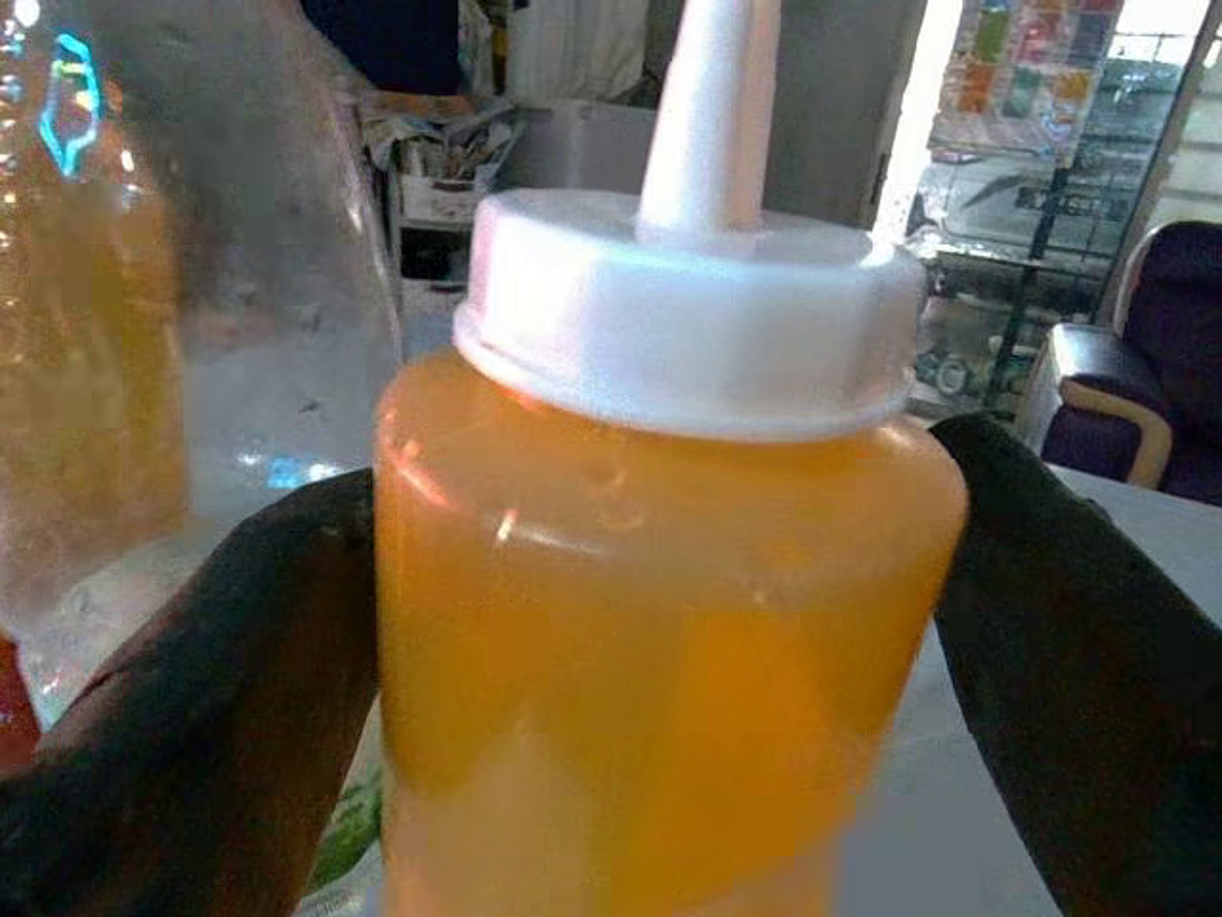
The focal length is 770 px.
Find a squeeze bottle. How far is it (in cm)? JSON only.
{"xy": [669, 530], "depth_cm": 5.6}
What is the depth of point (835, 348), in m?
0.058
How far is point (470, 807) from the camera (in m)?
0.073
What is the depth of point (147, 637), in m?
0.060
